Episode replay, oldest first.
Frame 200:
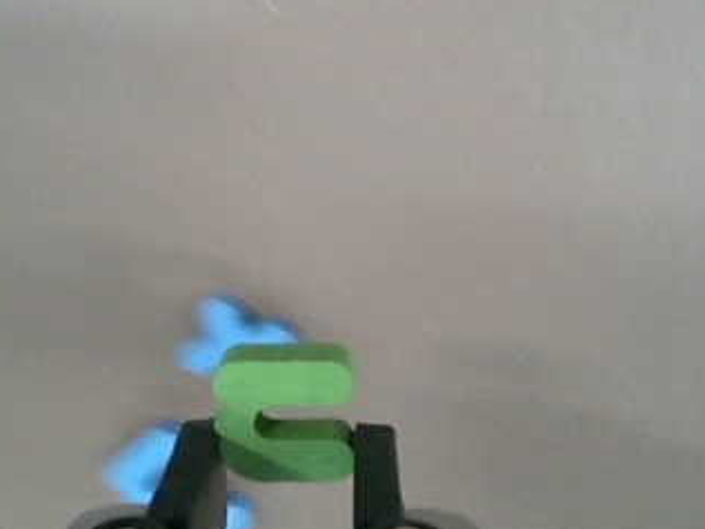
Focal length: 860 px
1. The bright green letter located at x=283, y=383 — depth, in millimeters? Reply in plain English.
Judging by eye, the bright green letter located at x=283, y=383 is 157 mm from the camera.
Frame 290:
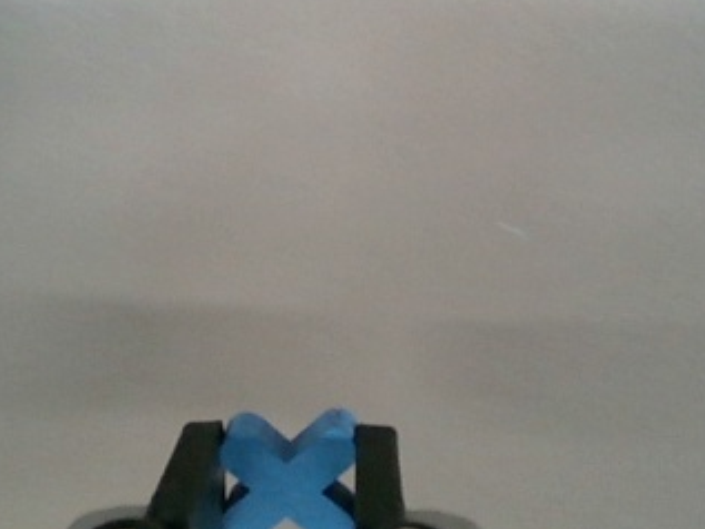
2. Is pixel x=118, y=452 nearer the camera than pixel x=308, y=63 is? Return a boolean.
false
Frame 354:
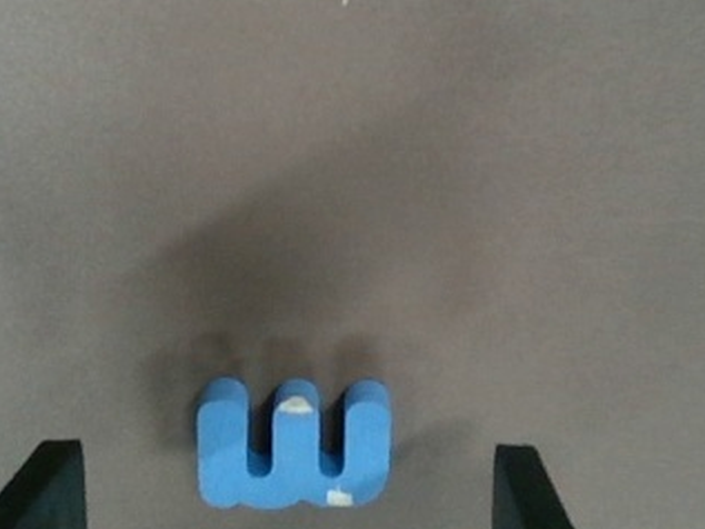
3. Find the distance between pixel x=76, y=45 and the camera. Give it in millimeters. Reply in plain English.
The distance between the camera and pixel x=76, y=45 comes out to 144 mm.
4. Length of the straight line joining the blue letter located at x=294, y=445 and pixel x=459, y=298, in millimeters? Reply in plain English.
The distance of the blue letter located at x=294, y=445 from pixel x=459, y=298 is about 41 mm.
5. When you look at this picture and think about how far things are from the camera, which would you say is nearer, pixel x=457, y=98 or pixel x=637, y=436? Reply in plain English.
Checking pixel x=457, y=98 against pixel x=637, y=436, the one with less depth is pixel x=457, y=98.
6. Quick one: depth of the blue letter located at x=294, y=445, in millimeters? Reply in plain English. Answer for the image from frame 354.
The camera is separated from the blue letter located at x=294, y=445 by 166 mm.
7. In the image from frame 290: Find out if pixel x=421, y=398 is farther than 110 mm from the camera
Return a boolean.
true
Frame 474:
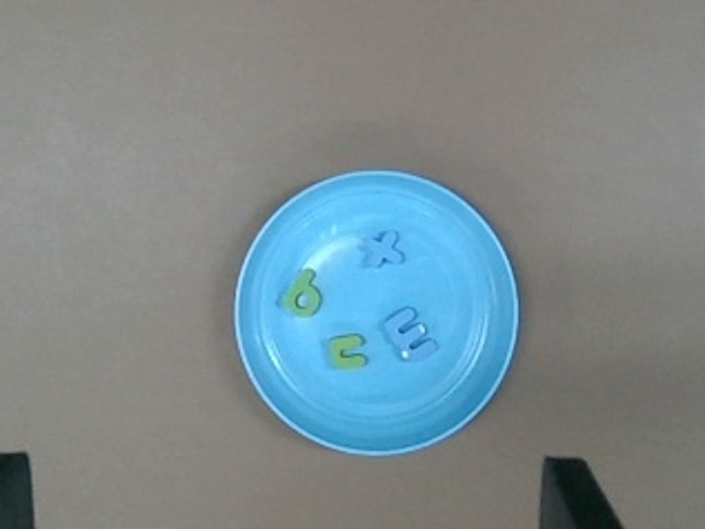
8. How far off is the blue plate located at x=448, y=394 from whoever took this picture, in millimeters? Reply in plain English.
The distance from the camera to the blue plate located at x=448, y=394 is 632 mm.
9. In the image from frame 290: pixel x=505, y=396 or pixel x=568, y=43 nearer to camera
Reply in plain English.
Out of pixel x=505, y=396 and pixel x=568, y=43, closest to the camera is pixel x=568, y=43.
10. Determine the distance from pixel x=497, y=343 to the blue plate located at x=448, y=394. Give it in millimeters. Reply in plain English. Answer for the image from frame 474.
Pixel x=497, y=343 and the blue plate located at x=448, y=394 are 51 mm apart.
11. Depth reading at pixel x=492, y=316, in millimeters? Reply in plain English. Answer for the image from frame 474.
Measured from the camera, pixel x=492, y=316 is 629 mm away.
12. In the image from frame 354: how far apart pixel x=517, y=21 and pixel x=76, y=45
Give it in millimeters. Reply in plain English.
In the real scene, pixel x=517, y=21 and pixel x=76, y=45 are separated by 76 mm, point to point.
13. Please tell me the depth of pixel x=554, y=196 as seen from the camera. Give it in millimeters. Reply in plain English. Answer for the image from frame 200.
Pixel x=554, y=196 has a depth from the camera of 227 mm.
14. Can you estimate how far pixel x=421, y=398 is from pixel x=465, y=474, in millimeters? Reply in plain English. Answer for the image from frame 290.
Pixel x=465, y=474 and pixel x=421, y=398 sit about 26 mm from each other.
